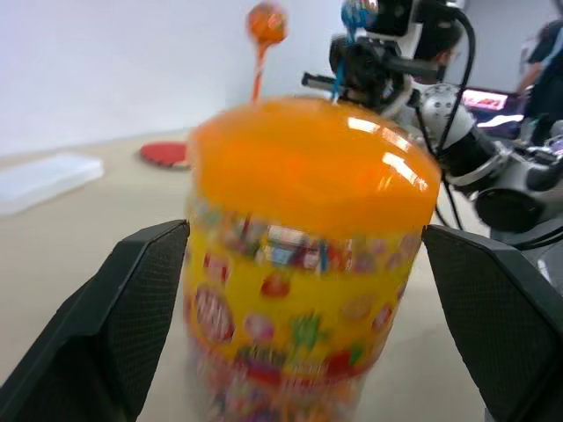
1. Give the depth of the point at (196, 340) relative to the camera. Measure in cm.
It's 16.5 centimetres away.
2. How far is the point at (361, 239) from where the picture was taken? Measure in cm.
Roughly 11.9 centimetres from the viewpoint.
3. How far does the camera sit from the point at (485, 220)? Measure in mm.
380 millimetres.
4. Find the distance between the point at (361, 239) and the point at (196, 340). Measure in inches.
My estimate is 3.8 inches.
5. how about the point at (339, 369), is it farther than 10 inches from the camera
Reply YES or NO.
NO
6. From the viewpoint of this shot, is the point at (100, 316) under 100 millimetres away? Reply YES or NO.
YES
